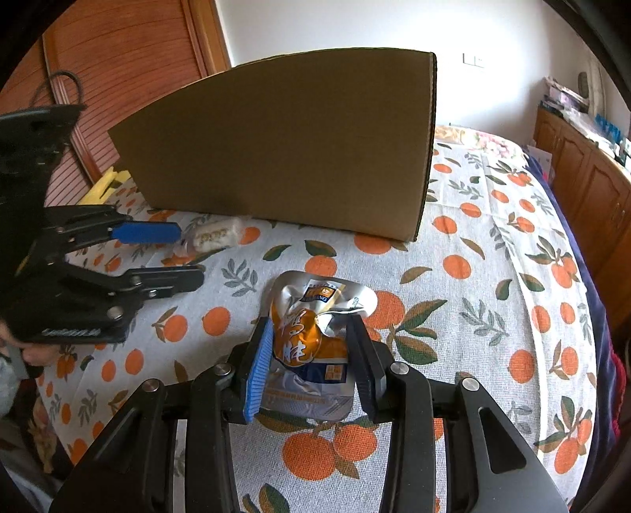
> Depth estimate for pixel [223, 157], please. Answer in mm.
154 mm
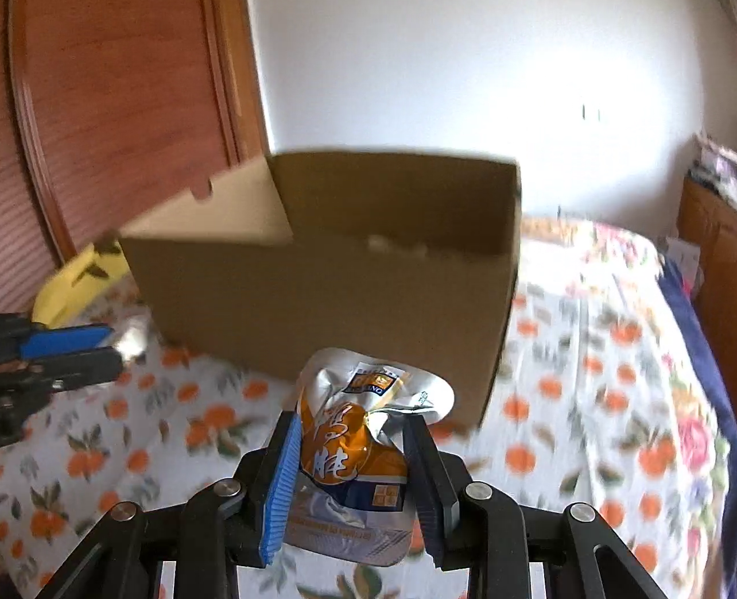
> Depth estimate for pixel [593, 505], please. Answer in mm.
153 mm
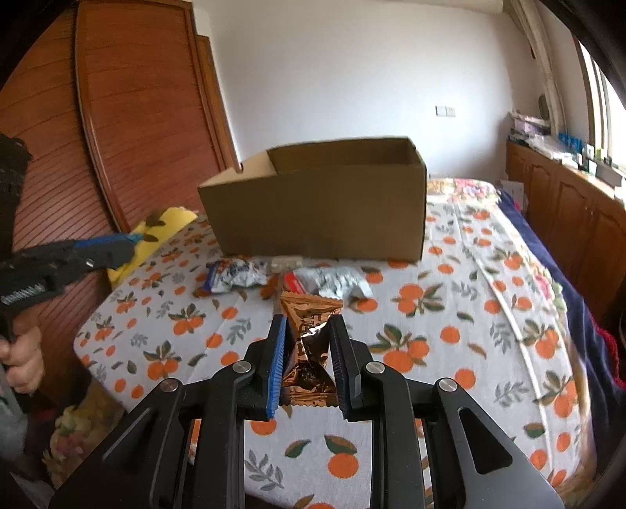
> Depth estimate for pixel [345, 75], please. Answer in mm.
1507 mm
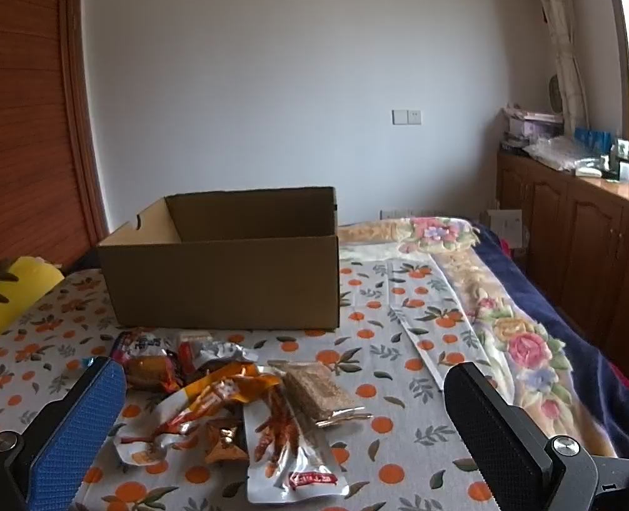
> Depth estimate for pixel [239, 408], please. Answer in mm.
342 mm
